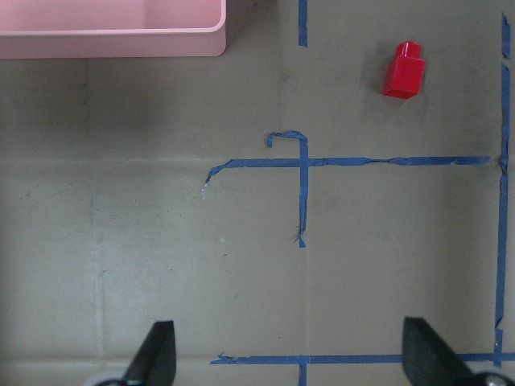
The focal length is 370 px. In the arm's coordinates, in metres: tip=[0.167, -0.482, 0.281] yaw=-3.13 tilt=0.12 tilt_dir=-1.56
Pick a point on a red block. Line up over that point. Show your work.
Red block: at (403, 84)
Going straight down, the gripper lands at: (270, 243)
Offset right in the image ≈ 0.148 m
Offset up in the image ≈ 0.177 m
Image right, in the arm's axes = (cos(yaw), sin(yaw)) = (cos(-3.13), sin(-3.13)) = (-1.000, -0.012)
Image up, in the arm's axes = (-sin(yaw), cos(yaw)) = (0.012, -1.000)
Move = offset right × image right + offset up × image up = 0.148 × (-1.000, -0.012) + 0.177 × (0.012, -1.000) = (-0.146, -0.179) m
Goal = tip + move = (0.167, -0.482) + (-0.146, -0.179) = (0.021, -0.661) m
Length of the move = √((-0.146)² + (-0.179)²) = 0.231 m
Already lined up (within 0.02 m)? 0.231 ≥ 0.02, so no
